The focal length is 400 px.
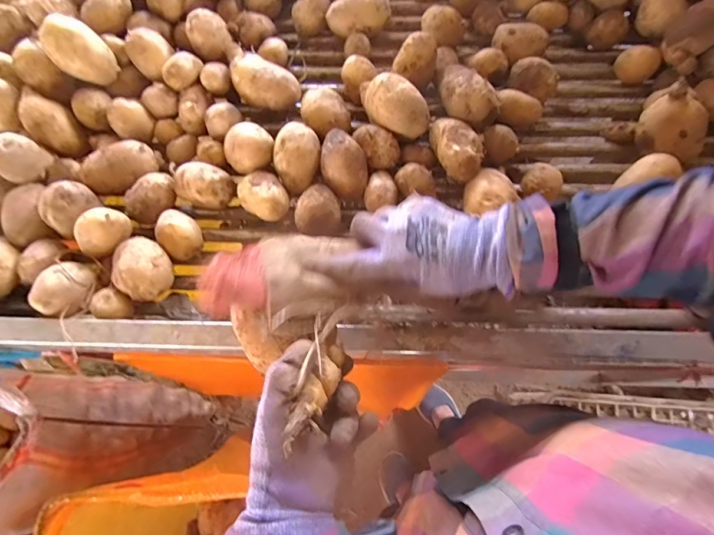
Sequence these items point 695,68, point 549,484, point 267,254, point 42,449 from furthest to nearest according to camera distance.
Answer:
point 42,449, point 695,68, point 267,254, point 549,484

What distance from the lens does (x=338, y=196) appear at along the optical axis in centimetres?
47.4

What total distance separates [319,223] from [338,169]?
65 millimetres

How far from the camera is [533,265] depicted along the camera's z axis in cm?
28.1

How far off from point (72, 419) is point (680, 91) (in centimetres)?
91.7

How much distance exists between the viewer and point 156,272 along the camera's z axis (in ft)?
1.458

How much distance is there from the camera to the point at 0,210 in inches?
19.26

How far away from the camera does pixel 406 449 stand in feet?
3.416

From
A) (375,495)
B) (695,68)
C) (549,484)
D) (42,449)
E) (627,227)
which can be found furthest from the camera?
(375,495)

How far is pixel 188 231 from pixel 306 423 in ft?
0.938

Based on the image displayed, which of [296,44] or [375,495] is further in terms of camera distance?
[375,495]

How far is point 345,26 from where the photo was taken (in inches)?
21.07

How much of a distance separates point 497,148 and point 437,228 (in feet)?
0.659

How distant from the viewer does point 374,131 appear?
18.46 inches

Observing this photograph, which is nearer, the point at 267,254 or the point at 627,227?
the point at 627,227

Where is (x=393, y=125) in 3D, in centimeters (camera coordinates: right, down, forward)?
(4.4, -16.5, 46.3)

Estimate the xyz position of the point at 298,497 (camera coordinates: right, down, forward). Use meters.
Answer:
(-0.038, 0.155, 0.274)

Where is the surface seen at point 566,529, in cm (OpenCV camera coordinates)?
(10.6, 13.1, 19.5)

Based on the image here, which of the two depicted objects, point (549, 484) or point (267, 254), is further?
point (267, 254)

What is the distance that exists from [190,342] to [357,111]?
13.51 inches

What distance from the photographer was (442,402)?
1.073m

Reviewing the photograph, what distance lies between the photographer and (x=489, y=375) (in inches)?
44.78

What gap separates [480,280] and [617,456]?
0.145 meters
